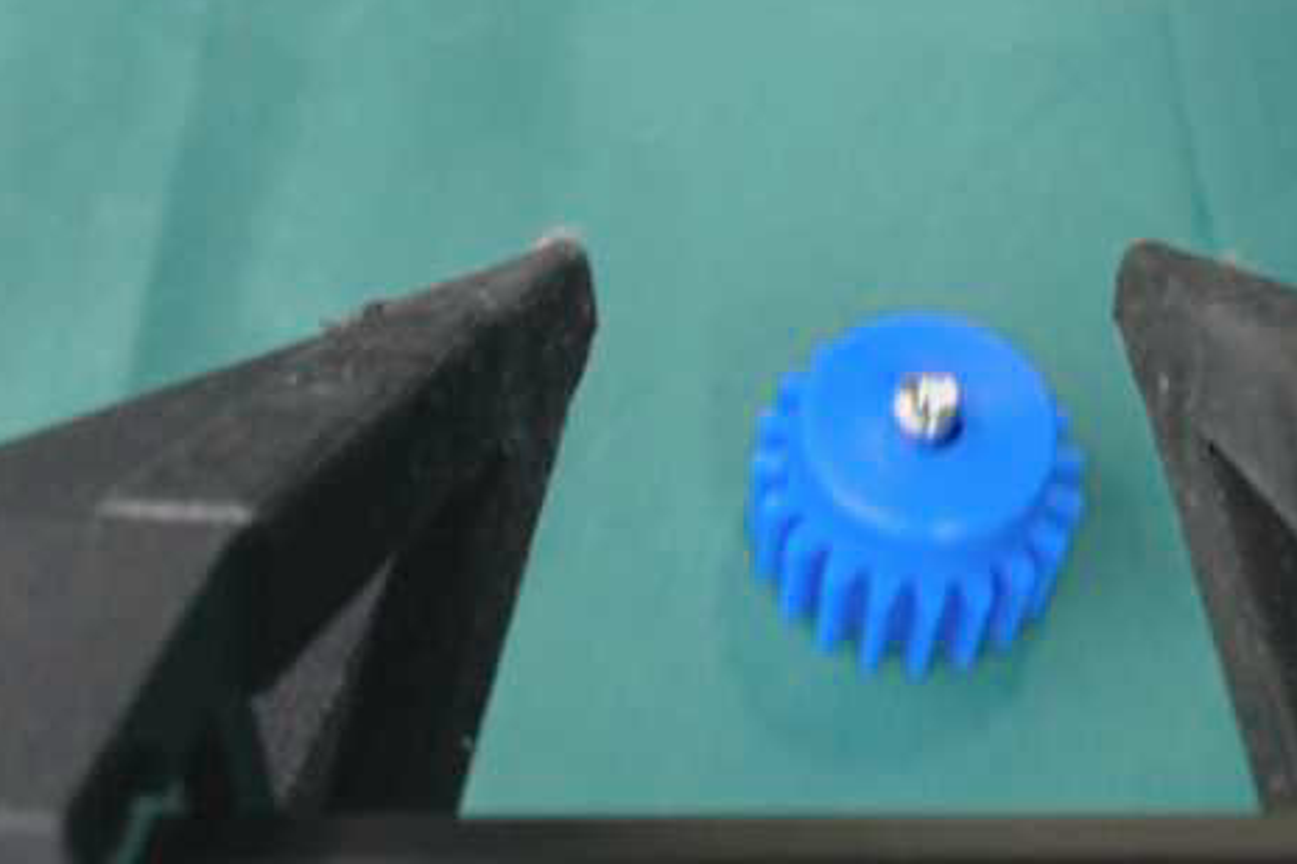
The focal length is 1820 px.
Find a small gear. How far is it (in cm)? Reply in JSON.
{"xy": [918, 465], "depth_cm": 33.3}
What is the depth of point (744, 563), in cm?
36.5
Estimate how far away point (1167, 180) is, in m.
0.438
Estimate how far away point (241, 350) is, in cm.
38.4
